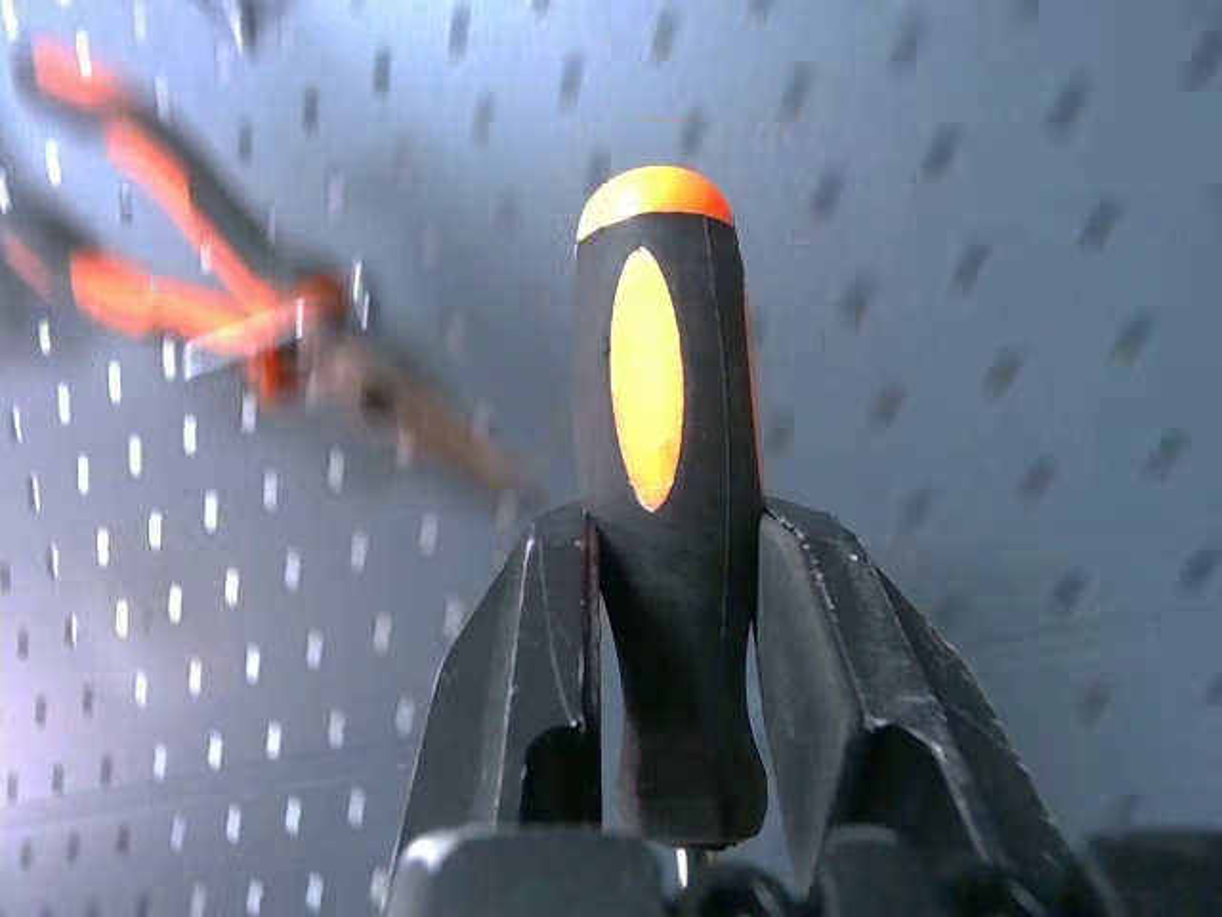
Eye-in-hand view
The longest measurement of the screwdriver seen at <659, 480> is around 0.088 m.
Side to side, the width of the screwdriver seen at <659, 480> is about 0.021 m.
